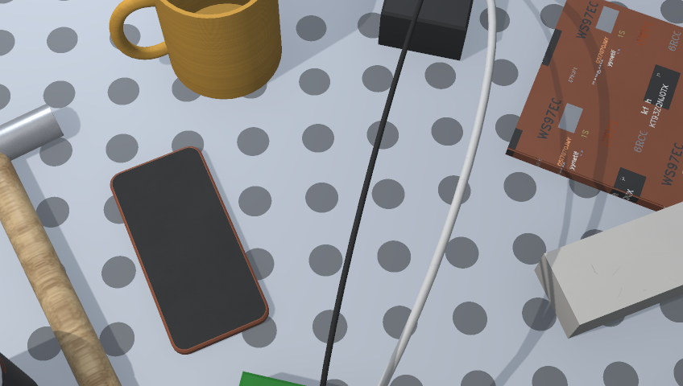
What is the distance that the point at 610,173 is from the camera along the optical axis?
2.401ft

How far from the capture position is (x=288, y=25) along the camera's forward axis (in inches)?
31.20

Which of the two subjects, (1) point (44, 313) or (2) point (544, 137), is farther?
(2) point (544, 137)

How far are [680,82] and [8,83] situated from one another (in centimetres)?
52.3

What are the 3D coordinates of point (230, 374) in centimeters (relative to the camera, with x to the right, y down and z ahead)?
(-7.6, 12.5, 67.8)

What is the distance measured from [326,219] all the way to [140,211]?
0.136 metres

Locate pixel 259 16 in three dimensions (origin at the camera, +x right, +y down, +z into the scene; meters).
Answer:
(-0.057, -0.124, 0.687)

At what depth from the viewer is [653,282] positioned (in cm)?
67.2

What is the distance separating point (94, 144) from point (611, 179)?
0.390 meters

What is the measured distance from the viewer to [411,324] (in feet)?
1.831

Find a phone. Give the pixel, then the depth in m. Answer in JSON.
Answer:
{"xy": [188, 250], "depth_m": 0.705}

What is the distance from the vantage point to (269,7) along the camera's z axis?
0.694 metres

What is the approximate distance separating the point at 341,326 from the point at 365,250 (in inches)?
2.34

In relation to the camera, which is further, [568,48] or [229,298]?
[568,48]

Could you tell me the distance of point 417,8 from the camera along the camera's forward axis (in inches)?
24.33

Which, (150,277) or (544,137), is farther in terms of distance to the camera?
(544,137)

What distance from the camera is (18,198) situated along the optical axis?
0.703 metres

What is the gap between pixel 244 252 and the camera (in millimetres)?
706
